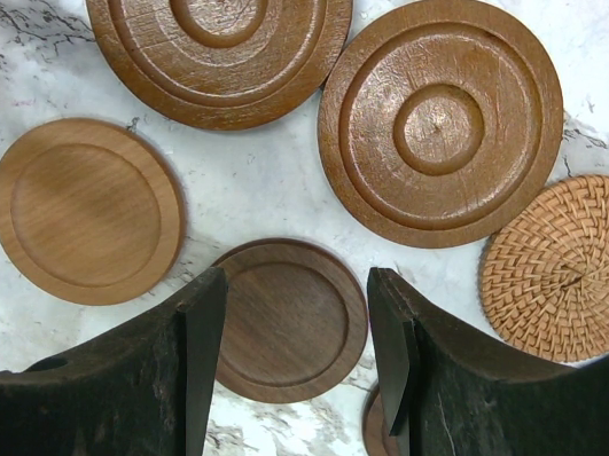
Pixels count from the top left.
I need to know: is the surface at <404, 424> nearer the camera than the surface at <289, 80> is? yes
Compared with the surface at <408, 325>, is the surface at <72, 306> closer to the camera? no
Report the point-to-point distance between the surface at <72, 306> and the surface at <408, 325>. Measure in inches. 7.8 inches
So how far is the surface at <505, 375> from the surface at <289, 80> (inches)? 6.3 inches
